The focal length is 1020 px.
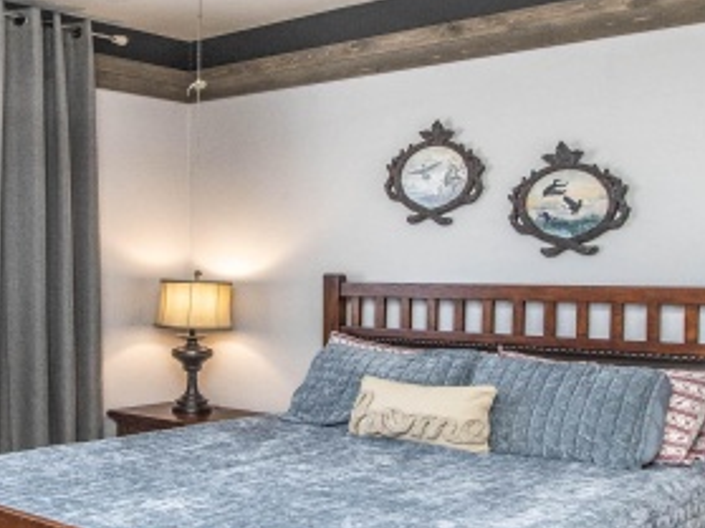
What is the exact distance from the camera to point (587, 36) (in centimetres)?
379

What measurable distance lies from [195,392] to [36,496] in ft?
6.64

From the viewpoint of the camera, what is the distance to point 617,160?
3726 mm

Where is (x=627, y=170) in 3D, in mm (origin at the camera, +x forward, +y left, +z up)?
(3695, -1006, 339)

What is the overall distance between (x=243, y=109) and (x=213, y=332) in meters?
1.11

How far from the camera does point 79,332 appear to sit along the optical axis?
4.62 meters

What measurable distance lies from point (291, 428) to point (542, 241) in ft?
3.91

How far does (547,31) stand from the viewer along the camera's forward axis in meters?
3.90

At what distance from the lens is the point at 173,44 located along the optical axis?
518 cm

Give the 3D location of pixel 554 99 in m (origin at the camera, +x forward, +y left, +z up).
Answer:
(3.89, -0.78, 0.63)

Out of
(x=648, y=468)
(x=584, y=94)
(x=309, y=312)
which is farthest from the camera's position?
(x=309, y=312)

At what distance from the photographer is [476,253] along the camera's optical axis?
4.12 meters

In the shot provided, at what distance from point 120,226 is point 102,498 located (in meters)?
2.50

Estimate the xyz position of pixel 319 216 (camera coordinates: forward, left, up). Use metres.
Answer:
(4.71, 0.15, 0.22)

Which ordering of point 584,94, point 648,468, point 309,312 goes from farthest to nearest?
1. point 309,312
2. point 584,94
3. point 648,468

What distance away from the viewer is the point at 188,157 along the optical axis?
5.27m

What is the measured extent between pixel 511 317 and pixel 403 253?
25.0 inches

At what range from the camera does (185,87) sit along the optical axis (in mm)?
5217

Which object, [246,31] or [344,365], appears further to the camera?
[246,31]

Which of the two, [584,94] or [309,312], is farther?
[309,312]

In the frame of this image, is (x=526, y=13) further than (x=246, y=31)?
No

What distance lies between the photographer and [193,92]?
5.25 meters

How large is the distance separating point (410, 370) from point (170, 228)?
1.88m
